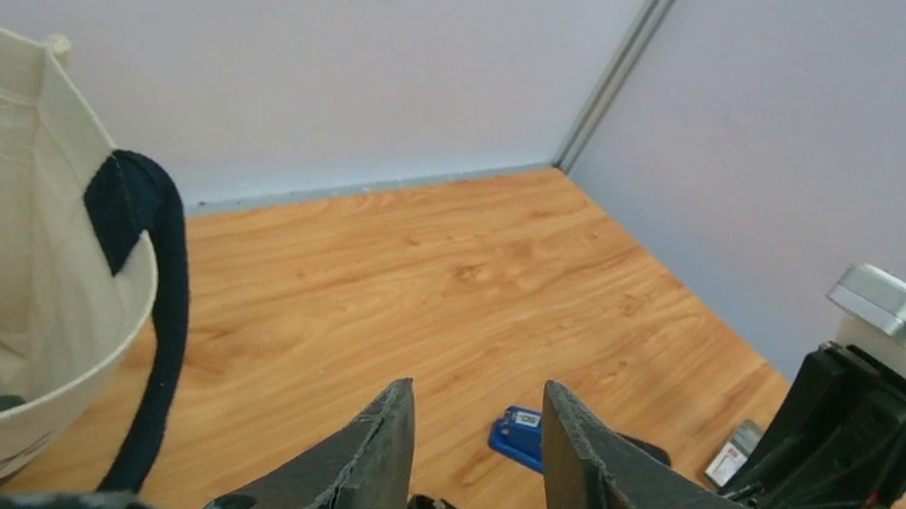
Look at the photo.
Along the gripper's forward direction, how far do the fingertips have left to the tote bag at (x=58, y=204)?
106 millimeters
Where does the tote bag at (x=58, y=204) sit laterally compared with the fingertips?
173 millimeters left
